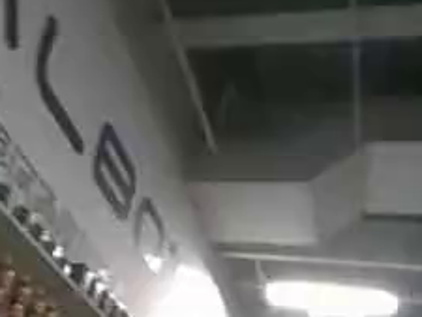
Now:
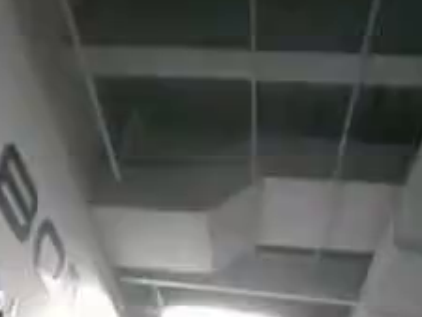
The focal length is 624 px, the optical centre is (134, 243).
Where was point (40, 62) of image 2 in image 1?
[133, 40]
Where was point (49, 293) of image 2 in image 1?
[151, 270]
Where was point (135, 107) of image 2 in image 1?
[231, 79]
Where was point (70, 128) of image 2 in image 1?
[165, 104]
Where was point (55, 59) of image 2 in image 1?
[147, 35]
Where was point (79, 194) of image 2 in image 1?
[176, 169]
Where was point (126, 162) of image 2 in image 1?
[222, 135]
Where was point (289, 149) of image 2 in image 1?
[396, 110]
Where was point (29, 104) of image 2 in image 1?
[124, 83]
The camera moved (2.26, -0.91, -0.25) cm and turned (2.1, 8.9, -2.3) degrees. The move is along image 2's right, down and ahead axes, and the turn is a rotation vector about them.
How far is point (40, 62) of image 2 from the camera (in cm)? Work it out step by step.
Same point in image 1: (133, 40)
Lens distortion: small
Corrected for the turn = (133, 40) rotated by (-2.1, -8.9, 2.3) degrees = (44, 61)
Disparity in x = 44 - 40 = 4 px, too small to triangulate
Estimated depth: about 415.8 cm
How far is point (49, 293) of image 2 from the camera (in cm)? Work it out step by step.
Same point in image 1: (151, 270)
Lens distortion: small
Corrected for the turn = (151, 270) rotated by (-2.1, -8.9, 2.3) degrees = (52, 292)
Disparity in x = 52 - 49 = 3 px, too small to triangulate
Estimated depth: about 480.5 cm
